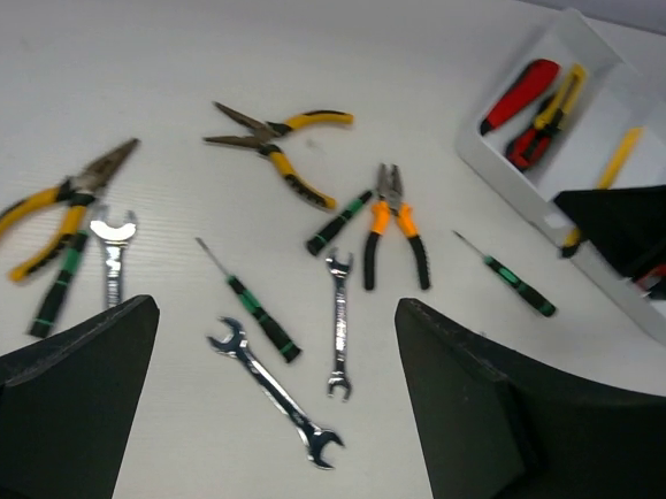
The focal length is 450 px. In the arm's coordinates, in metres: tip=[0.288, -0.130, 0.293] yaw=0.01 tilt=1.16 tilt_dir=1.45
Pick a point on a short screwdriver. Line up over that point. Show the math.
Short screwdriver: pixel (278, 337)
Where the gripper would land: (198, 350)
Offset right in the image ≈ 0.070 m
Offset up in the image ≈ 0.013 m
Image right, in the arm's axes = (cos(yaw), sin(yaw)) = (cos(0.01), sin(0.01)) = (1.000, 0.010)
Image up, in the arm's axes = (-sin(yaw), cos(yaw)) = (-0.010, 1.000)
Move = offset right × image right + offset up × image up = 0.070 × (1.000, 0.010) + 0.013 × (-0.010, 1.000) = (0.070, 0.014) m
New position = tip + move = (0.288, -0.130) + (0.070, 0.014) = (0.358, -0.116) m
Distance to move = √(0.070² + 0.014²) = 0.071 m
Lined up before the move (within 0.02 m)? 0.071 ≥ 0.02, so no
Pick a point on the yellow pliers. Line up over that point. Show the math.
Yellow pliers: pixel (79, 190)
Where the gripper would land: (198, 350)
Offset right in the image ≈ -0.114 m
Offset up in the image ≈ 0.136 m
Image right, in the arm's axes = (cos(yaw), sin(yaw)) = (cos(0.01), sin(0.01)) = (1.000, 0.010)
Image up, in the arm's axes = (-sin(yaw), cos(yaw)) = (-0.010, 1.000)
Move = offset right × image right + offset up × image up = -0.114 × (1.000, 0.010) + 0.136 × (-0.010, 1.000) = (-0.115, 0.135) m
New position = tip + move = (0.288, -0.130) + (-0.115, 0.135) = (0.173, 0.005) m
Distance to move = √((-0.115)² + 0.135²) = 0.177 m
Lined up before the move (within 0.02 m)? 0.177 ≥ 0.02, so no
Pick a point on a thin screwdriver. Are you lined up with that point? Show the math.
Thin screwdriver: pixel (536, 300)
Where the gripper would land: (198, 350)
Offset right in the image ≈ 0.363 m
Offset up in the image ≈ 0.061 m
Image right, in the arm's axes = (cos(yaw), sin(yaw)) = (cos(0.01), sin(0.01)) = (1.000, 0.010)
Image up, in the arm's axes = (-sin(yaw), cos(yaw)) = (-0.010, 1.000)
Move = offset right × image right + offset up × image up = 0.363 × (1.000, 0.010) + 0.061 × (-0.010, 1.000) = (0.362, 0.065) m
New position = tip + move = (0.288, -0.130) + (0.362, 0.065) = (0.650, -0.065) m
Distance to move = √(0.362² + 0.065²) = 0.368 m
Lined up (within 0.02 m)? 0.368 ≥ 0.02, so no
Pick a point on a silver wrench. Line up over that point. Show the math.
Silver wrench: pixel (314, 437)
Where the gripper would land: (198, 350)
Offset right in the image ≈ 0.109 m
Offset up in the image ≈ -0.076 m
Image right, in the arm's axes = (cos(yaw), sin(yaw)) = (cos(0.01), sin(0.01)) = (1.000, 0.010)
Image up, in the arm's axes = (-sin(yaw), cos(yaw)) = (-0.010, 1.000)
Move = offset right × image right + offset up × image up = 0.109 × (1.000, 0.010) + (-0.076) × (-0.010, 1.000) = (0.110, -0.075) m
New position = tip + move = (0.288, -0.130) + (0.110, -0.075) = (0.398, -0.205) m
Distance to move = √(0.110² + (-0.075)²) = 0.133 m
Lined up before the move (within 0.02 m)? 0.133 ≥ 0.02, so no
